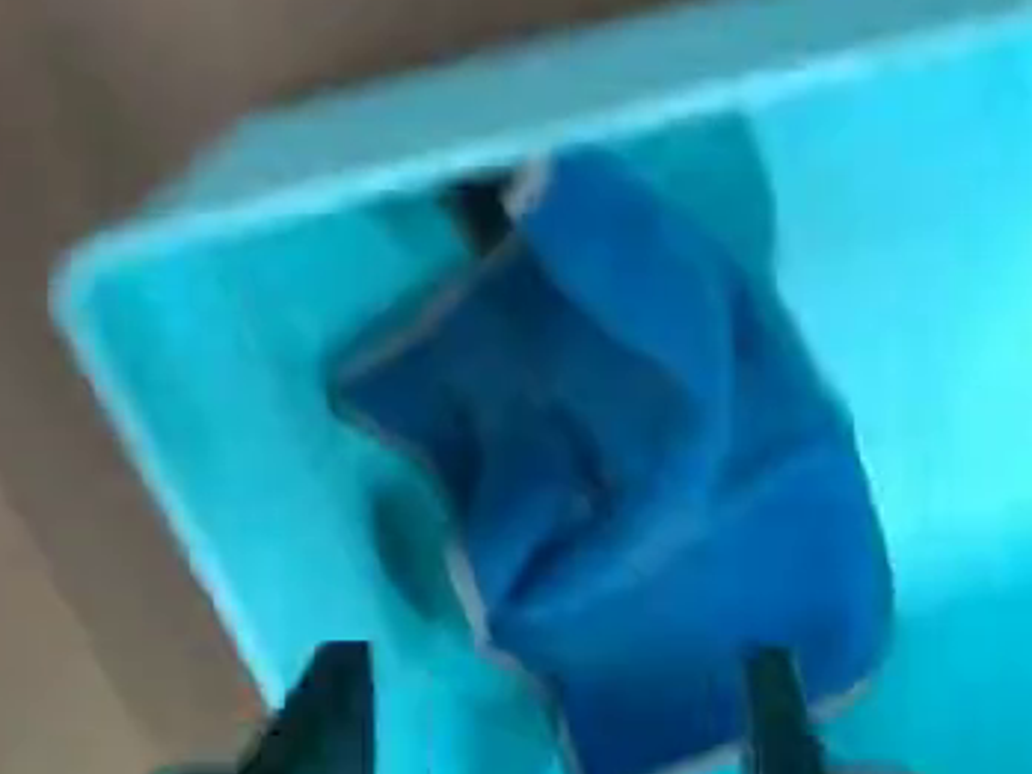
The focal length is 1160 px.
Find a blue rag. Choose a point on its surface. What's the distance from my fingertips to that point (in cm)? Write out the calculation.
Where the fingertips would meet: pixel (561, 698), depth ≈ 15.6 cm
Blue rag: pixel (633, 440), depth ≈ 29.7 cm
Ahead = object depth - fingertip depth = 29.7 - 15.6 = 14.1 cm
Right of the fingertips ≈ 1.1 cm
Down from the fingertips ≈ -2.1 cm
Total distance = √(ahead² + right² + down²) = √(14.1² + 1.1² + (-2.1)²) = 14.3 cm
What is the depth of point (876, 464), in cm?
36.2
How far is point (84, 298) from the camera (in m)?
0.214
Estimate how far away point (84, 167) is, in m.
0.303
